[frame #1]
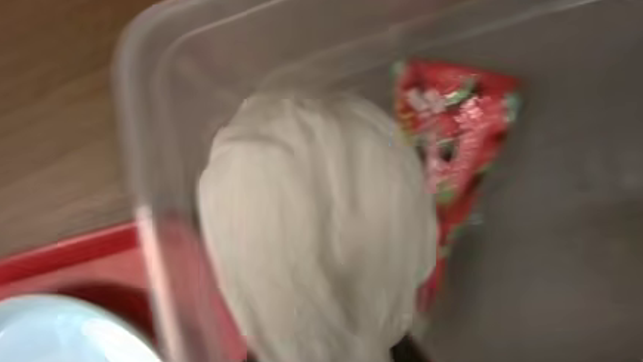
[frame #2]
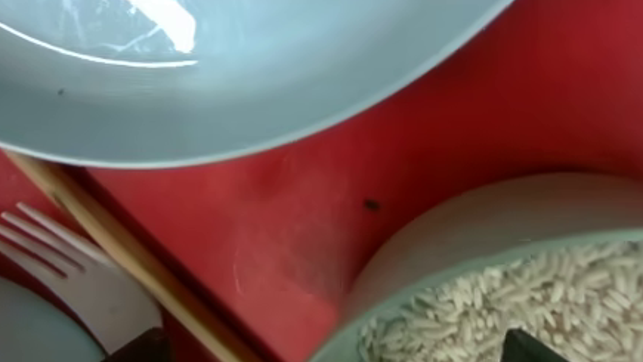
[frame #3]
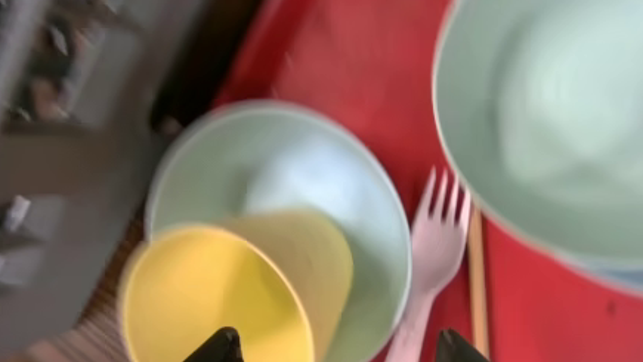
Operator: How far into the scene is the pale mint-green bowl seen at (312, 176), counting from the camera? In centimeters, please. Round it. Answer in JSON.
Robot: {"value_cm": 23}
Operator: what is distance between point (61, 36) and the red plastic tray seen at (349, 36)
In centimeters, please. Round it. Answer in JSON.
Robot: {"value_cm": 12}
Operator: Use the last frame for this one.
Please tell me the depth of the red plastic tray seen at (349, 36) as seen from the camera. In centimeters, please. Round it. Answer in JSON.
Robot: {"value_cm": 22}
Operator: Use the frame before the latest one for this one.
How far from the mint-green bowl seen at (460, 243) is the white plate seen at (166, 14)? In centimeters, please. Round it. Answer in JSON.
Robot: {"value_cm": 7}
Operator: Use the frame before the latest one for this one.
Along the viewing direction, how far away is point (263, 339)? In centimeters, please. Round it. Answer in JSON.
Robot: {"value_cm": 13}
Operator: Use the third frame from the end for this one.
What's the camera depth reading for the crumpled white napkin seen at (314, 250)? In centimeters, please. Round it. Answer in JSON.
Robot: {"value_cm": 8}
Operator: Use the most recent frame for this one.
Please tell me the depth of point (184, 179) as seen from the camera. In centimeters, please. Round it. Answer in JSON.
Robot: {"value_cm": 21}
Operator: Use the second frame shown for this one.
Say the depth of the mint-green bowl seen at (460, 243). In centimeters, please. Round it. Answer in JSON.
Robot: {"value_cm": 8}
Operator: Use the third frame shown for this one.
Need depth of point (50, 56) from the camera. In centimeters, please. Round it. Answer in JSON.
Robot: {"value_cm": 18}
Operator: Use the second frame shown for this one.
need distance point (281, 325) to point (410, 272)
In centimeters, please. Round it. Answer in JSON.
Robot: {"value_cm": 6}
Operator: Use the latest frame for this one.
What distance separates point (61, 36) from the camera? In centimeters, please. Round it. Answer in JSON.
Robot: {"value_cm": 17}
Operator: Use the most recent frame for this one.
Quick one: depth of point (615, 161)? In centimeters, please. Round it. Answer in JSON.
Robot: {"value_cm": 19}
